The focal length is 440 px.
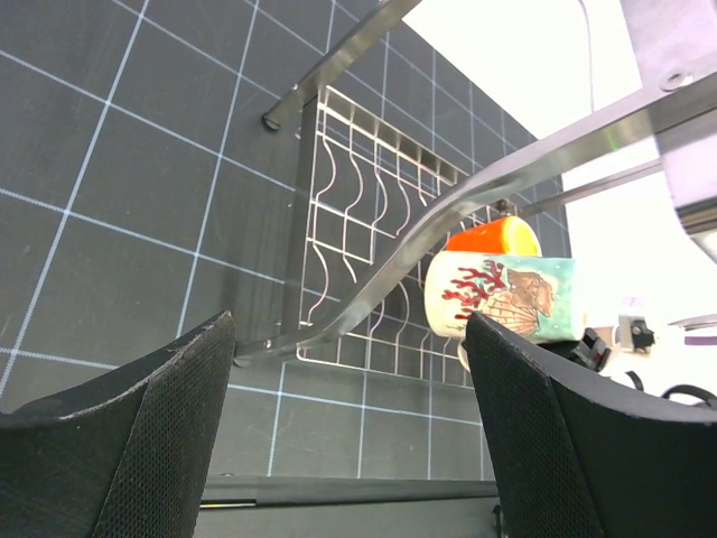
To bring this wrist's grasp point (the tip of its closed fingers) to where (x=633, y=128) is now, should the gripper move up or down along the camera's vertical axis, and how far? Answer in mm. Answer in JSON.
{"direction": "up", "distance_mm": 76}

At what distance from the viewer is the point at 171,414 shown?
0.325ft

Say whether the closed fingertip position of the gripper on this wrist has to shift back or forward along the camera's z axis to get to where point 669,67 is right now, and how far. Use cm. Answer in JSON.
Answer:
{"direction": "forward", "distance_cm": 2.4}

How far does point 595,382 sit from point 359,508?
1.356ft

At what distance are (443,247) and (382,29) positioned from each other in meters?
0.328

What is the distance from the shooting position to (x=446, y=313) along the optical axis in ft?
1.443

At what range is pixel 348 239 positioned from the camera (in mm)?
523

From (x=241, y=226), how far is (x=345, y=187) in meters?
0.157

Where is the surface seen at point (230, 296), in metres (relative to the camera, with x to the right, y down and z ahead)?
(-0.120, 0.023, 0.408)

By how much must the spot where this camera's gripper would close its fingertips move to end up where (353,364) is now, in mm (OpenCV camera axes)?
(-3, 84, 332)

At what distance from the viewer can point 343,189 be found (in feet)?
1.758

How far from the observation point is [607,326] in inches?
15.69

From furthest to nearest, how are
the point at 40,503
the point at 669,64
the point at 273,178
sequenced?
1. the point at 273,178
2. the point at 669,64
3. the point at 40,503

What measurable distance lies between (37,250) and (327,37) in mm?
450

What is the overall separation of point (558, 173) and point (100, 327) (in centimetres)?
33.0

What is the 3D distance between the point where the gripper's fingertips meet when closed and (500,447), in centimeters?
6.0

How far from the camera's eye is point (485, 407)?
0.131m

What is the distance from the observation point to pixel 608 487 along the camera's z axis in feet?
0.225

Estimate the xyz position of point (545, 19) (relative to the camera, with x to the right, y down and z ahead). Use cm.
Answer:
(31.5, -42.7, 73.8)

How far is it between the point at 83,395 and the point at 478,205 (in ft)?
0.657

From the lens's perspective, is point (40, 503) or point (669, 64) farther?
point (669, 64)

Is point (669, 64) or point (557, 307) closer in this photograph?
point (669, 64)

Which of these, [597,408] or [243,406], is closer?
[597,408]

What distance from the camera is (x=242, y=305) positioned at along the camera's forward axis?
41.3 centimetres

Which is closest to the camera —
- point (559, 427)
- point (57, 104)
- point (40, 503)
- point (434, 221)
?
point (40, 503)

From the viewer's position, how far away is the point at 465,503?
21.22 inches

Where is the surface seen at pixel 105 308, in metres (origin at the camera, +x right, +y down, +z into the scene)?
(-0.197, 0.029, 0.338)
